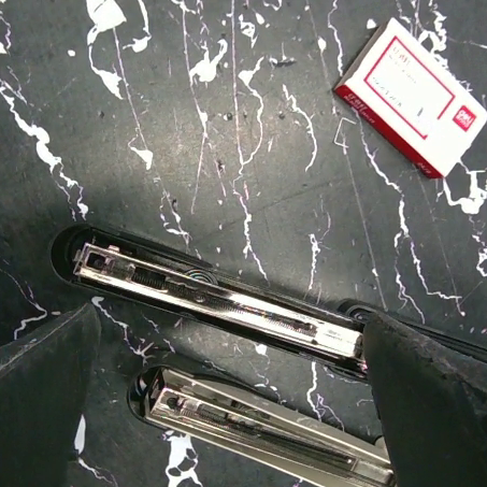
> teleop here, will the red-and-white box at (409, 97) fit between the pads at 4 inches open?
Yes.
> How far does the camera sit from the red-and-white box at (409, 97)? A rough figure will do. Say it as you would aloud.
Eight inches.
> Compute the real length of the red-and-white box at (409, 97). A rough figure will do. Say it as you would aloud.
Three inches.
